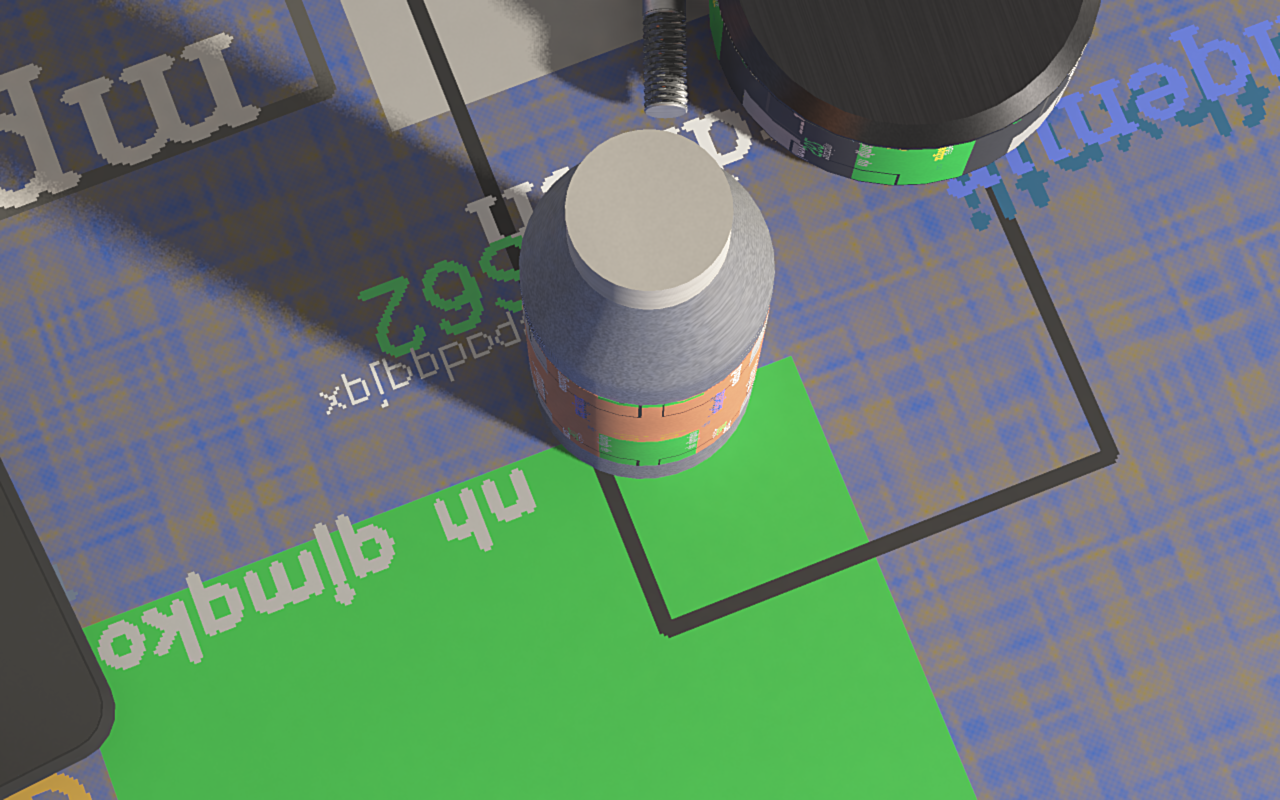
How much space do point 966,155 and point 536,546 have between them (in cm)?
12.7

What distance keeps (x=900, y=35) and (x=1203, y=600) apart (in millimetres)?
139

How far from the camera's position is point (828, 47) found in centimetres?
60.2

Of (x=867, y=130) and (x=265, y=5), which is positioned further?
(x=265, y=5)

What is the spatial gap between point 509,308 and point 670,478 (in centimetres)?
5.2

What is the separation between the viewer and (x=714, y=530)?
0.615 m

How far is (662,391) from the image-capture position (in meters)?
0.534

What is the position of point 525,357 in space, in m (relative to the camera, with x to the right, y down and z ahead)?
(-0.025, -0.009, 0.623)

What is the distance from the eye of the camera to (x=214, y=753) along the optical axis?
0.603 meters

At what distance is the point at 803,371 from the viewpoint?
62.3cm

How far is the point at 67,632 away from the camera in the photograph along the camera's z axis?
600 mm

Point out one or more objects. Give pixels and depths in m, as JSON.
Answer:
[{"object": "bottle", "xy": [645, 304], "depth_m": 0.507}]

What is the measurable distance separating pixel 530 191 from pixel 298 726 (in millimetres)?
129

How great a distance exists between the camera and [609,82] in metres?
0.637

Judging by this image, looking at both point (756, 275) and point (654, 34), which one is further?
point (654, 34)

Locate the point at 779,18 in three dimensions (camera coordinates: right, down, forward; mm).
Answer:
(30, -82, 604)

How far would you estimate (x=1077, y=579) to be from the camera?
0.613m

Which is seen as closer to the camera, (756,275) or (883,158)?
(756,275)
